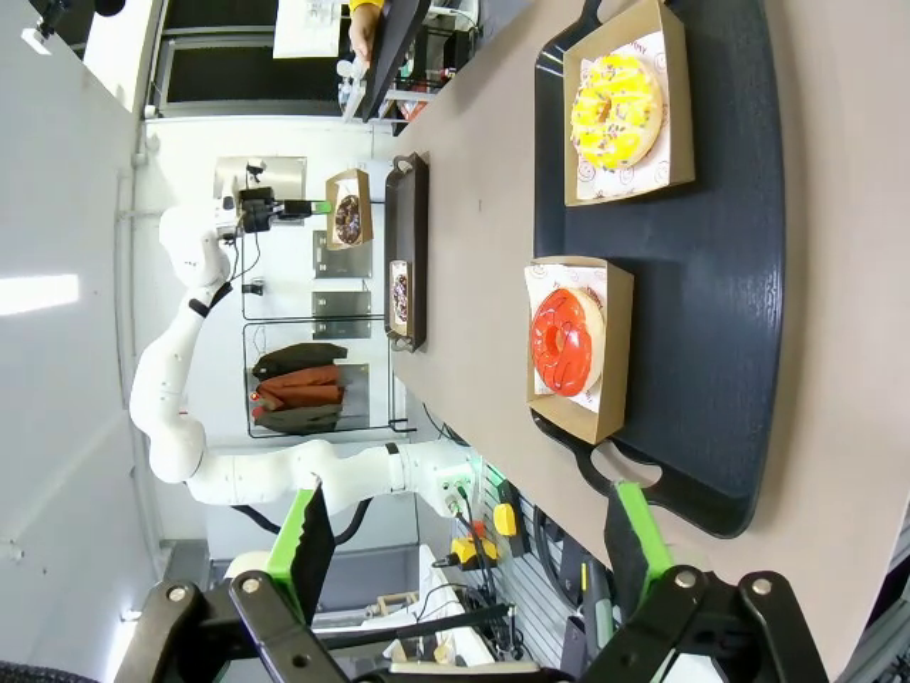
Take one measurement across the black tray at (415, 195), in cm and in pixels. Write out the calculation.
Real span ≈ 41.9 cm
Edge pixels: (404, 350), (407, 157)
Span in pixels = √((407 - 404)² + (350 - 157)²) = 193 px
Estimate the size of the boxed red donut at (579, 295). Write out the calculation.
Real span ≈ 15.2 cm
Edge pixels: (569, 431), (580, 257)
Span in pixels = √((580 - 569)² + (431 - 257)²) = 174 px
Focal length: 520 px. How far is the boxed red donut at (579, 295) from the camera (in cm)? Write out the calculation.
Distance from the camera = focal length · real span / span in pixels = 520 · 15.2 / 174 = 45.4 cm
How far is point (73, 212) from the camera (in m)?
2.534
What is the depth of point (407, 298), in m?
0.989
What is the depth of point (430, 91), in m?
2.996
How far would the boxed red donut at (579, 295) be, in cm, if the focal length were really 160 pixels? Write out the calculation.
Distance from the camera = focal length · real span / span in pixels = 160 · 15.2 / 174 = 14.0 cm
